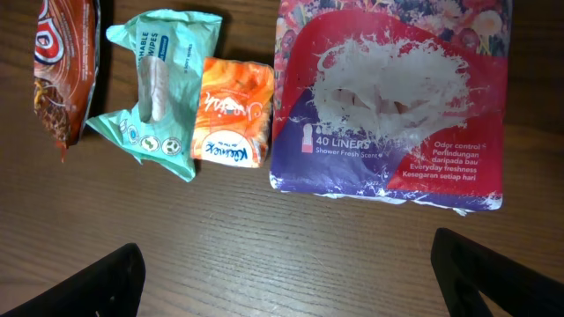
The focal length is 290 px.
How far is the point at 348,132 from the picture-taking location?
155 mm

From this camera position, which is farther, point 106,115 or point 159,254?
point 159,254

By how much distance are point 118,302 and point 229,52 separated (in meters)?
0.191

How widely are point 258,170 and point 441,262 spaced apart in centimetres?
15.5

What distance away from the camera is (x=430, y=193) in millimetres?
156

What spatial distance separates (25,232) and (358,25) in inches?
13.22

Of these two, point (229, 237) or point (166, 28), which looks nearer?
point (166, 28)

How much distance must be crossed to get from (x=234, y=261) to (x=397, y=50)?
193mm

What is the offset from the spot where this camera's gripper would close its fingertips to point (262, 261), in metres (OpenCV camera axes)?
(-0.014, 0.050, 0.136)

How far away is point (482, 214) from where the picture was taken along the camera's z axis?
0.203m

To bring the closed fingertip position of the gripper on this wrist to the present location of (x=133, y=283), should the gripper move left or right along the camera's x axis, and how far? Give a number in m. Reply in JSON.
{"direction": "left", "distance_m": 0.046}

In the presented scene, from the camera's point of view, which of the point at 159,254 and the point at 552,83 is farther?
the point at 159,254

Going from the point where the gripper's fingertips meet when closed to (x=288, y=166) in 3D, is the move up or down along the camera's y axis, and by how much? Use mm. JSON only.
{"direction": "up", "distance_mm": 29}

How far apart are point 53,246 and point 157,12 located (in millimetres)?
231

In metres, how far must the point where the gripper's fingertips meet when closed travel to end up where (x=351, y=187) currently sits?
0.081

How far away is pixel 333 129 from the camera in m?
0.157

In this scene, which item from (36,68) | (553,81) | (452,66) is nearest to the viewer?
(452,66)

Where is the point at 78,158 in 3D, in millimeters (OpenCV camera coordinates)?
(-180, 1, 254)

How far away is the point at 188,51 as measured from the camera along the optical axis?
20.2 cm

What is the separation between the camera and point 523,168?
0.646 ft

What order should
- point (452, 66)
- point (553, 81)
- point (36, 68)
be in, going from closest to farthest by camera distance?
point (452, 66) → point (553, 81) → point (36, 68)

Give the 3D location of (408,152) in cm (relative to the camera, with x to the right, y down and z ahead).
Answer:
(7.0, -0.2, 15.4)

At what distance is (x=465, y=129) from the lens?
0.149 m

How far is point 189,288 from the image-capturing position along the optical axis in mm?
243

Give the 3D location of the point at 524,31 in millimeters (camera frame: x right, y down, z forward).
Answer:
(167, -86, 193)

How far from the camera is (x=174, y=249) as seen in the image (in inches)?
9.57

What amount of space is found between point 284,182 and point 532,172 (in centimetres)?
17.4
